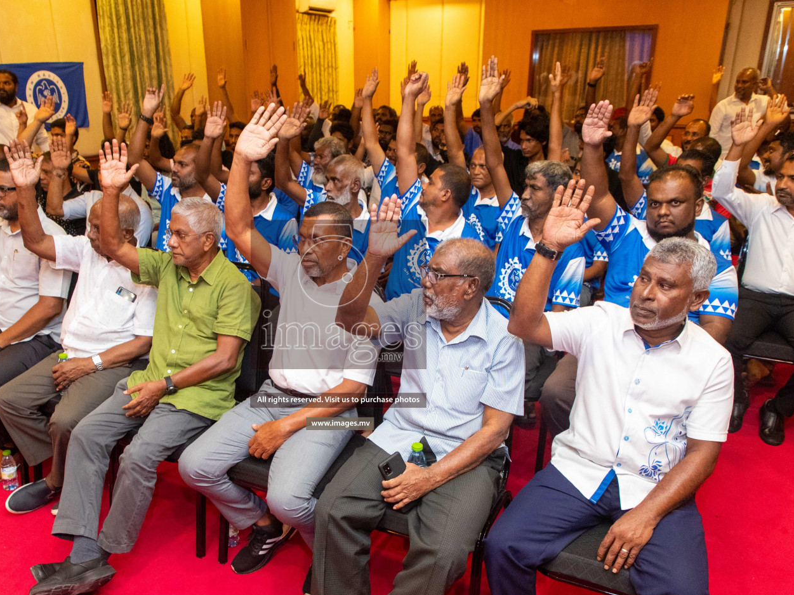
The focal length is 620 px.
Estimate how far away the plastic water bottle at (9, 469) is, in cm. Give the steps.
Edges: (8, 448), (11, 491)
Physical span ~ 20.1 cm
Span in the image = sqrt((11 - 8)**2 + (491 - 448)**2) = 43 px
Depth = focal length * physical span / span in the image = 620 * 20.1 / 43 = 289.8 cm
